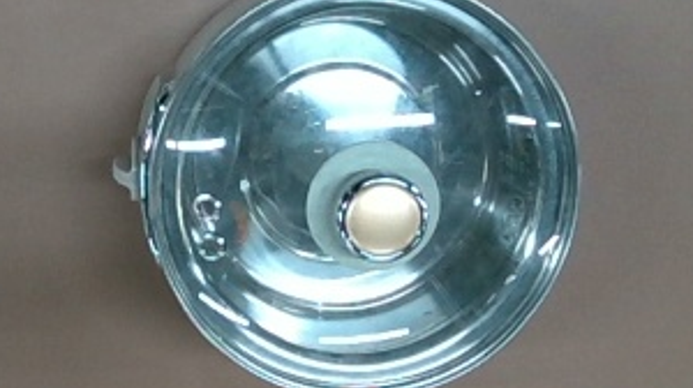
The photo places the pot at a depth of 46.0 cm.
From the image, the width of the pot is estimated at 24.9 cm.
